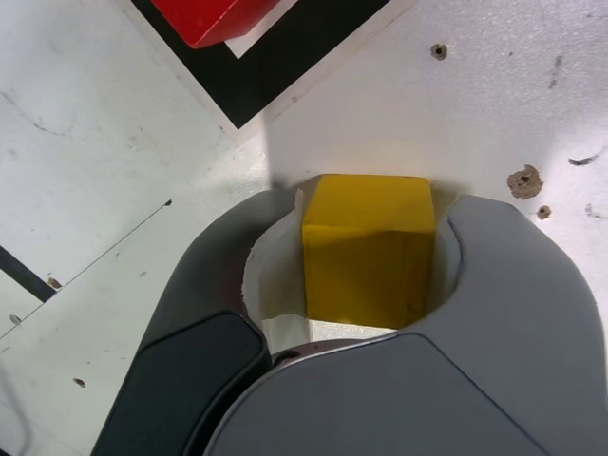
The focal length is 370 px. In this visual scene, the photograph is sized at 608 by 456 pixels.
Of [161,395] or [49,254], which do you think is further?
[49,254]

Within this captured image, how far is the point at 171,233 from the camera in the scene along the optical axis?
17.9cm

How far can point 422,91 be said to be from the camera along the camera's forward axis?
0.121 m

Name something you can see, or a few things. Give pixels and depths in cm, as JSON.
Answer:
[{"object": "red cube", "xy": [214, 17], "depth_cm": 8.6}]

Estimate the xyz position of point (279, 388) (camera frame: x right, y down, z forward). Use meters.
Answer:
(-0.003, 0.025, 0.057)

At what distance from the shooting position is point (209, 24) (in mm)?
87

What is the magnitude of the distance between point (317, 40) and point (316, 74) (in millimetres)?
11

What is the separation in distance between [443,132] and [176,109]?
0.100 meters

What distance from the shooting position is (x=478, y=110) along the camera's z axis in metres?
0.120

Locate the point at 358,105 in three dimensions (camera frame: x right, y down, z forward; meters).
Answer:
(0.020, -0.042, 0.128)

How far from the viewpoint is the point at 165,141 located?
153mm

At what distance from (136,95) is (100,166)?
0.042 metres

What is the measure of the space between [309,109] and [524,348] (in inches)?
4.01

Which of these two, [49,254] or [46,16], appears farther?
[49,254]

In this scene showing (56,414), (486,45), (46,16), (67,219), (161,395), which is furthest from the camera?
(56,414)

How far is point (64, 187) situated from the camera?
0.179m

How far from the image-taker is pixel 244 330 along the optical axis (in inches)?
2.77

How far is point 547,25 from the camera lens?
0.344ft
